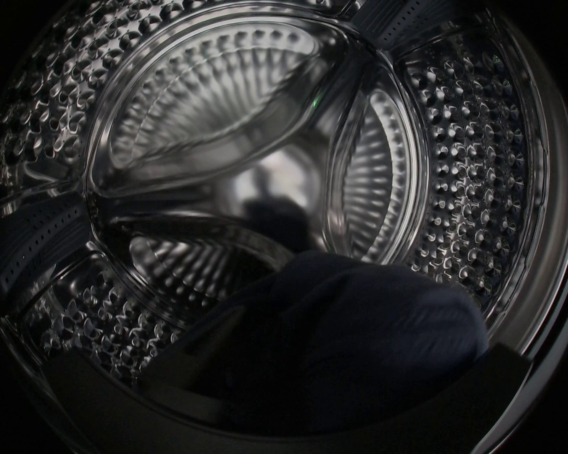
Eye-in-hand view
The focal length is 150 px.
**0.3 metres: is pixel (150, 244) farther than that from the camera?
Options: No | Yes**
No

